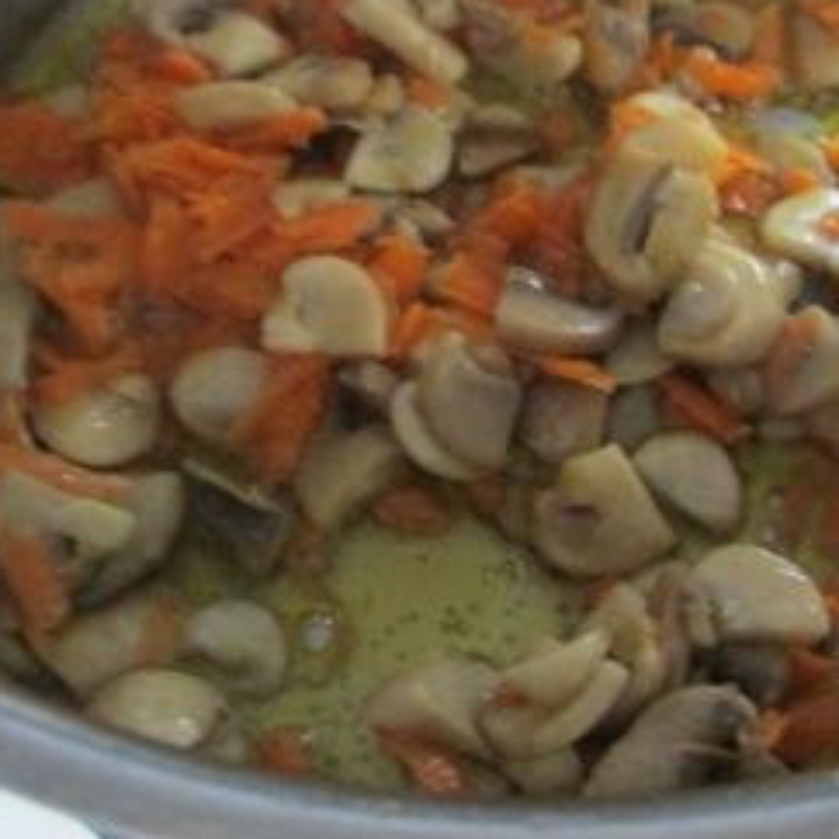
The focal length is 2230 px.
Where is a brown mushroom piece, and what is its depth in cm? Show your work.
Pixel: (674, 743)
Opposite edges: (584, 792), (754, 705)
Apparent size = sqrt((754 - 584)^2 + (792 - 705)^2) = 191 px
Physical size: about 2.6 cm
Depth = focal length * physical size / apparent size = 2230 * 2.6 / 191 = 30.4 cm
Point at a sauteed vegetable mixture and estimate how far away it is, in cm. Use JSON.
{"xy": [570, 324], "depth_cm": 35.2}
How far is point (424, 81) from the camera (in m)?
0.40
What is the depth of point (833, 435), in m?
0.35
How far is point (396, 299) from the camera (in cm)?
36.0
